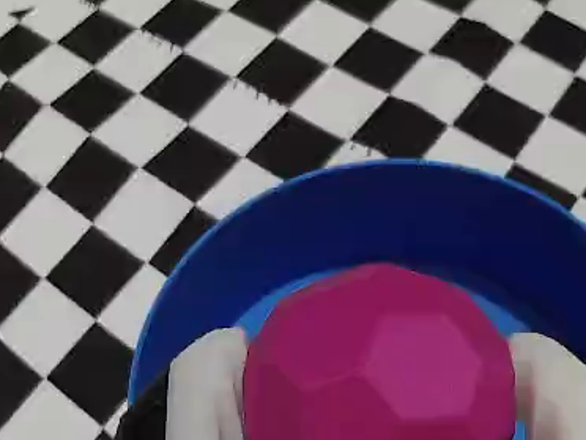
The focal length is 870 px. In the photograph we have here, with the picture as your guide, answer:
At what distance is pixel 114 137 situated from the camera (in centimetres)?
23.7

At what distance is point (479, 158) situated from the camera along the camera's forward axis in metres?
0.23

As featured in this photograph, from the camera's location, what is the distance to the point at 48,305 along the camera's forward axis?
0.683ft

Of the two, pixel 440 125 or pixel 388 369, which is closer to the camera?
pixel 388 369

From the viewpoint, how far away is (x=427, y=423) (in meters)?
0.10

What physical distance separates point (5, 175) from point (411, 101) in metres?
0.12

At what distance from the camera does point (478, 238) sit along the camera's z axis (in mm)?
189

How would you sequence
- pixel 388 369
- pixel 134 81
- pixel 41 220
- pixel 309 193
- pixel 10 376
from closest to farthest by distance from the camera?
pixel 388 369, pixel 309 193, pixel 10 376, pixel 41 220, pixel 134 81

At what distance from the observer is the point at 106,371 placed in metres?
0.20

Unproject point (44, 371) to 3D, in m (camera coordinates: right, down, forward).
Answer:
(-0.062, 0.036, 0.198)

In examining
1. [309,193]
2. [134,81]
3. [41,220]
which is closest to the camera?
[309,193]

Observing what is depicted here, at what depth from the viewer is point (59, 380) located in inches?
7.72

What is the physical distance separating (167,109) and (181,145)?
0.01 meters

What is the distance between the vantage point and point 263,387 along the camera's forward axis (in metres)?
0.11

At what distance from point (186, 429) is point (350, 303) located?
27 mm

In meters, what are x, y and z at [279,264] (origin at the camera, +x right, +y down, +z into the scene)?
(-0.003, 0.010, 0.195)

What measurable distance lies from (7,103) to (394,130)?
11.9cm

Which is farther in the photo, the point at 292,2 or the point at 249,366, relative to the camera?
the point at 292,2

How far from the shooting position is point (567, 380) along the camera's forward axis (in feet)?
0.33

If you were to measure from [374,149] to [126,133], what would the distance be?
2.74 inches

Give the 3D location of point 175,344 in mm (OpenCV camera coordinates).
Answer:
(-24, 25, 172)

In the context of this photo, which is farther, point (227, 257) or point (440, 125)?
point (440, 125)

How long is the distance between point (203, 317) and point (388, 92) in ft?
0.31
